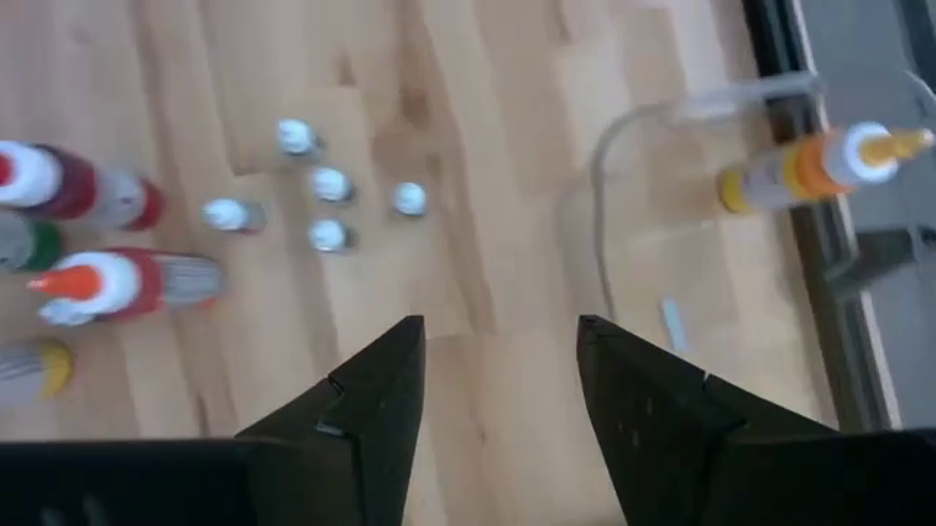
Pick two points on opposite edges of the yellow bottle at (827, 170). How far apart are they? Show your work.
Actual span: about 3.1 cm
Endpoints: (818, 133), (833, 192)
Span in the image = sqrt((833 - 818)^2 + (192 - 133)^2) = 61 px
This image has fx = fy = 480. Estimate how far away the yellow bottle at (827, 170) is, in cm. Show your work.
Distance from the camera = focal length * actual span / span in the image = 480 * 3.1 / 61 = 24.4 cm
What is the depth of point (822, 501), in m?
0.046
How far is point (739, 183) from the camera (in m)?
0.299
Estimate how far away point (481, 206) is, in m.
0.310
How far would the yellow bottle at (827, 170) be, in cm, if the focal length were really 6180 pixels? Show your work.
Distance from the camera = focal length * actual span / span in the image = 6180 * 3.1 / 61 = 314.1 cm
